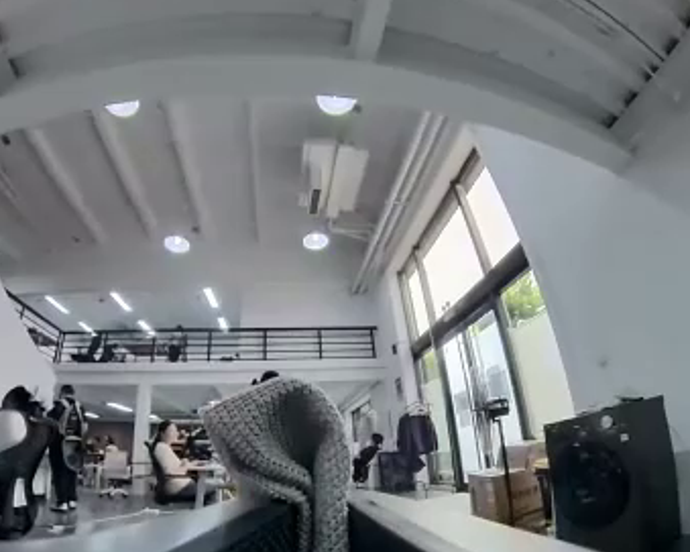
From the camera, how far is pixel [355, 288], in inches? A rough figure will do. 302 in
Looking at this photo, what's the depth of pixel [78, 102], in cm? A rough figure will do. 116 cm
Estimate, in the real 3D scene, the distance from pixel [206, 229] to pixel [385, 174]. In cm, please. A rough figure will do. 449 cm
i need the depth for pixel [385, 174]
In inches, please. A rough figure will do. 235 in
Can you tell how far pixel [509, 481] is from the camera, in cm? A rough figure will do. 203 cm
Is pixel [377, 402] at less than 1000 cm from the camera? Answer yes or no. yes
